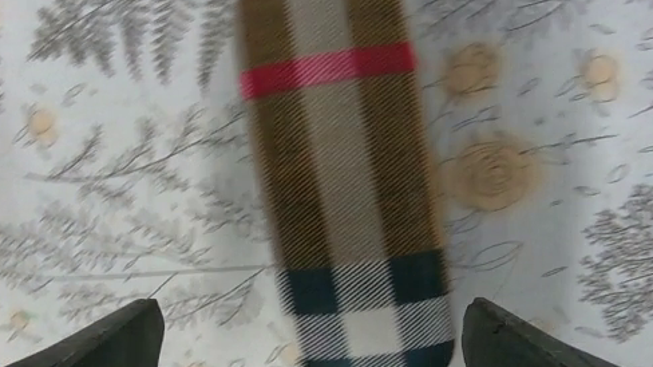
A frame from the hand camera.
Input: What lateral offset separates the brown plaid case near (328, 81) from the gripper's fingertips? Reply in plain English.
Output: Roughly 6 mm right.
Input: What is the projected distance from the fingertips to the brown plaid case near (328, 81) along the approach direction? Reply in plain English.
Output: Around 78 mm to go.
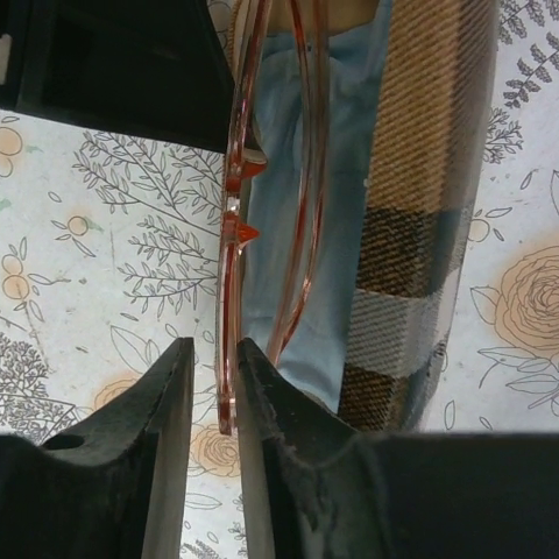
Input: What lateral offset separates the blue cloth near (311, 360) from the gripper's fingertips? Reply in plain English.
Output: Roughly 38 mm right.
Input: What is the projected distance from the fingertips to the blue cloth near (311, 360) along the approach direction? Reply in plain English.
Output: Around 21 mm to go.
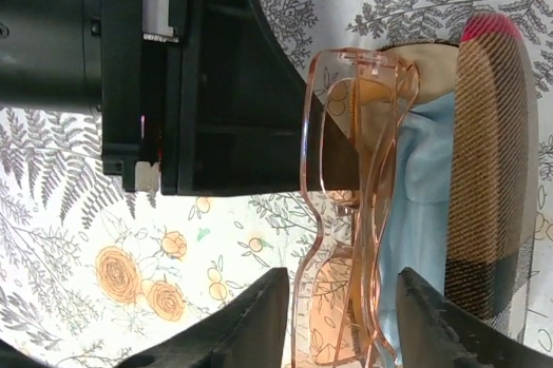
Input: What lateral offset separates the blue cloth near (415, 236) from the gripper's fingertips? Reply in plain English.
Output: Roughly 31 mm right.
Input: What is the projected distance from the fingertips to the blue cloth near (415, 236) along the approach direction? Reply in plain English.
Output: Around 37 mm to go.
